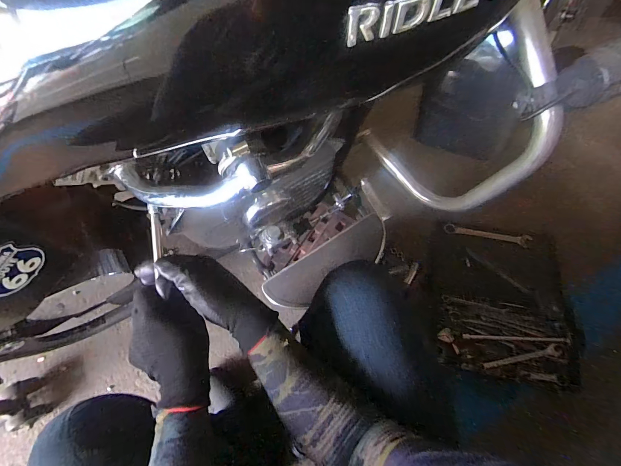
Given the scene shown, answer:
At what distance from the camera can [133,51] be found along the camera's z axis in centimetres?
23.8

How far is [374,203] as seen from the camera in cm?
61.9

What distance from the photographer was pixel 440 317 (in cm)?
78.9

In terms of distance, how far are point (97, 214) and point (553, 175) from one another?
1421mm

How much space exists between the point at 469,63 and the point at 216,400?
94.5 centimetres

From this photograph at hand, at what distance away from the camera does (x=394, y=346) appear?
1.385 ft

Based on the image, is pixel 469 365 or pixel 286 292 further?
pixel 469 365

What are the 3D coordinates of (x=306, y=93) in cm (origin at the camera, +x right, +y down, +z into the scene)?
(-0.4, -12.5, 27.8)

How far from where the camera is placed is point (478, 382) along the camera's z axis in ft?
2.482

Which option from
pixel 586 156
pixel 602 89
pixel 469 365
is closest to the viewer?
pixel 602 89

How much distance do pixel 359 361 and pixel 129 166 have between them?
1.279 ft

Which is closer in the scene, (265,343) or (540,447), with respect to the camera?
(265,343)

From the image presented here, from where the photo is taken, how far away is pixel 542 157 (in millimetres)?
414

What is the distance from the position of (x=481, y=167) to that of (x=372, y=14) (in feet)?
2.208

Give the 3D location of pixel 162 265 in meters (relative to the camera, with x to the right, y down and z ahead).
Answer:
(-0.191, 0.042, 0.403)

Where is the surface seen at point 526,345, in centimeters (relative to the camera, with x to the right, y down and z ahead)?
(52.3, 27.2, 75.2)

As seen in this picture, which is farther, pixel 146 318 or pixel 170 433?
pixel 146 318

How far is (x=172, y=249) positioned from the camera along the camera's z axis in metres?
0.710

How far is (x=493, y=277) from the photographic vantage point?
82.7 cm

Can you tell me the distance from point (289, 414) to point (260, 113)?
0.349 m

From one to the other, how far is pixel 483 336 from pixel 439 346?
108 millimetres

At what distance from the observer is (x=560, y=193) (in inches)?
43.53

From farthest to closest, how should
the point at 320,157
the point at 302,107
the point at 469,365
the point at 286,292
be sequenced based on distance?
the point at 469,365, the point at 286,292, the point at 320,157, the point at 302,107
